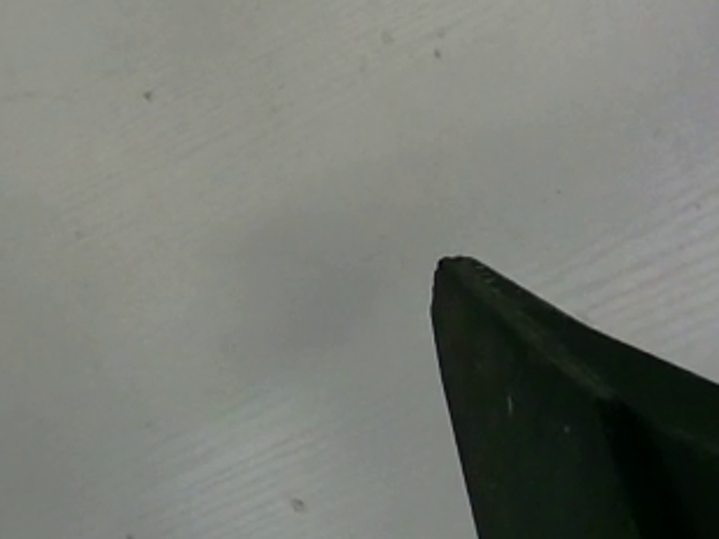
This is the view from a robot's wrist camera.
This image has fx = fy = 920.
Tell me whether the spot at pixel (x=619, y=430) is closer to the camera than the spot at pixel (x=215, y=89).

yes

So how far away from us is the spot at pixel (x=355, y=404) in this picture? Tell me briefly.

The depth is 32.6 centimetres.

What's the distance from my viewpoint to the spot at pixel (x=38, y=157)? Tell me briefly.

I'd say 31.1 centimetres.

Along the viewing direction, how far away is the spot at pixel (x=73, y=187)? Tell me briefly.

31.3 centimetres.

From the camera, how far is the spot at pixel (x=166, y=290)? Tell me briefly.

Approximately 31.8 centimetres.

Range to the spot at pixel (x=591, y=288)? Tell me briefly.

Depth: 32.5 centimetres.

